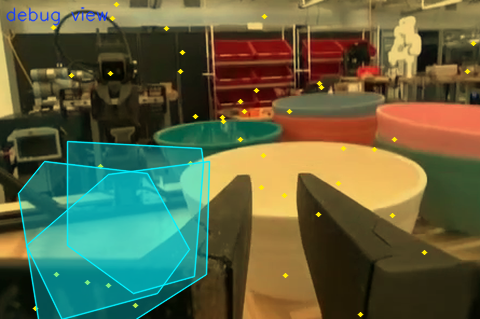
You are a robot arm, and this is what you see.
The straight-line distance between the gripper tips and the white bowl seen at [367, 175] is 0.16 m.
